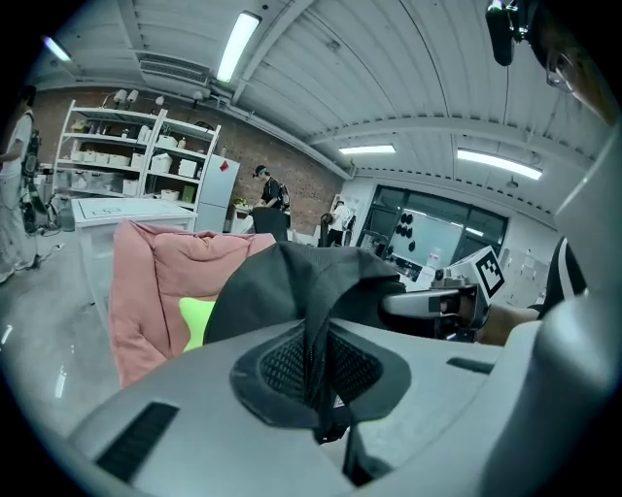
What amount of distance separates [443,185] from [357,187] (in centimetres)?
262.4

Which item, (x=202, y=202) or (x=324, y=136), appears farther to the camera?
(x=324, y=136)

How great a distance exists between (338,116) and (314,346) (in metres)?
3.419

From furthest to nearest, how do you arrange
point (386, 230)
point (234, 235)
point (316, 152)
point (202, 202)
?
point (386, 230)
point (316, 152)
point (202, 202)
point (234, 235)

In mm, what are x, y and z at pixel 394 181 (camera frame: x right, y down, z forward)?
(2419, -1979, 3798)

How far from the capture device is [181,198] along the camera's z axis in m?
2.169

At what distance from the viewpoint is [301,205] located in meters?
4.356

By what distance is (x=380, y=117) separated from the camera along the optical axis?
1887mm

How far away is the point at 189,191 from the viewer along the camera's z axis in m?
2.175

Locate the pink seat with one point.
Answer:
(147, 282)

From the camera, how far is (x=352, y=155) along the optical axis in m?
3.668

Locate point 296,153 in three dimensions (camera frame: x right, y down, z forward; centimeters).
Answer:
(-42.2, -259.4, 363.0)

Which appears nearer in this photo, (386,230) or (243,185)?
(243,185)

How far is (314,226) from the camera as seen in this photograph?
4974mm

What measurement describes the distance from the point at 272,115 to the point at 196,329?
4044 mm

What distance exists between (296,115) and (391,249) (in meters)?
4.175

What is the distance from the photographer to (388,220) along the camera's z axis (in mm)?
4060

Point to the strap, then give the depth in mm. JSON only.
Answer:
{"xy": [317, 363], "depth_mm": 96}

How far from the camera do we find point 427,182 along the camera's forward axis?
9.777 ft
